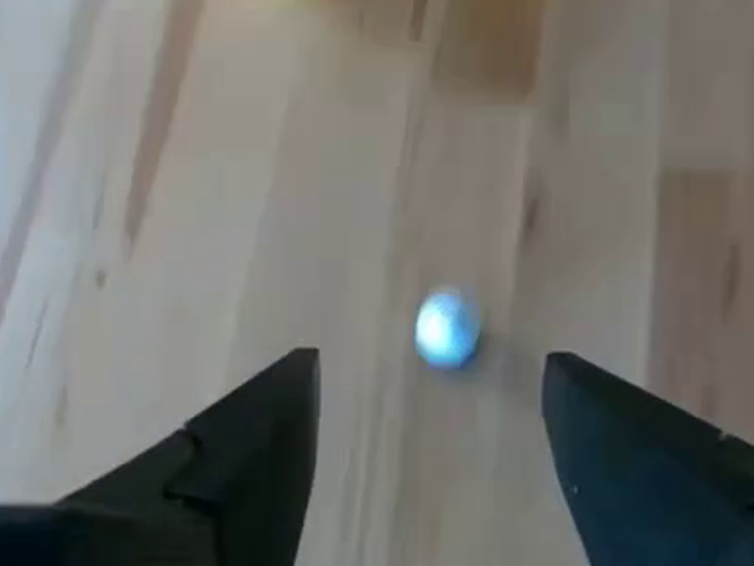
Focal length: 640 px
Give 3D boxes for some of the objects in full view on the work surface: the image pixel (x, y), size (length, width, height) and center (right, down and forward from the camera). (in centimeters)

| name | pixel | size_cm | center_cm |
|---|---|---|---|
| small blue ball | [447, 324] | [2.8, 1.6, 4.3] | [2.2, 1.0, 18.9] |

